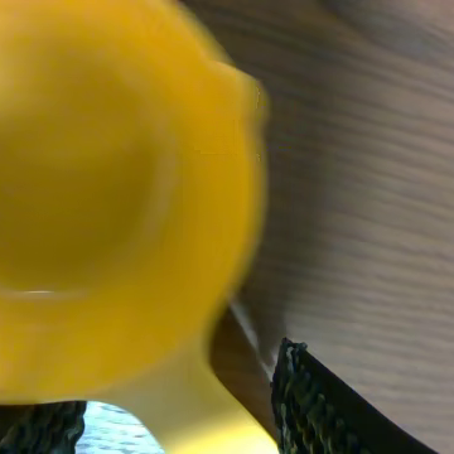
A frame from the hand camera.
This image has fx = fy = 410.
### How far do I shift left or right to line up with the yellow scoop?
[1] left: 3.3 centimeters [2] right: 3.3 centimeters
1

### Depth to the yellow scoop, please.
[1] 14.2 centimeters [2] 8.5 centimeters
2

